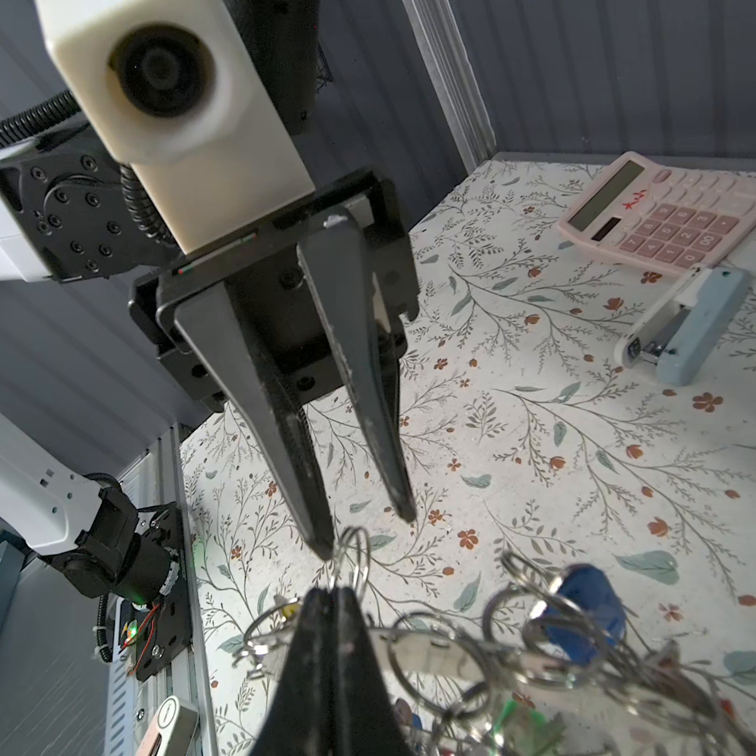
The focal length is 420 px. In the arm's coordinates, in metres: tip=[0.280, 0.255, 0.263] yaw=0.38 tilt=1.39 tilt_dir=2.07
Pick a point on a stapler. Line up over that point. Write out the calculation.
Stapler: at (671, 339)
Where the gripper would land: below the picture
Error right in the picture ≈ 0.180 m
Error up in the picture ≈ 0.221 m
Picture right, in the arm's axes = (cos(yaw), sin(yaw)) = (cos(0.38), sin(0.38)) = (0.929, 0.371)
Picture up, in the arm's axes = (-sin(yaw), cos(yaw)) = (-0.371, 0.929)
Move = error right · picture right + error up · picture up = 0.180 · (0.929, 0.371) + 0.221 · (-0.371, 0.929) = (0.085, 0.272) m
Goal = tip + move = (0.280, 0.255) + (0.085, 0.272) = (0.365, 0.527) m
Length of the move = √(0.085² + 0.272²) = 0.285 m
Lined up before moving (within 0.02 m)? 0.285 ≥ 0.02, so no
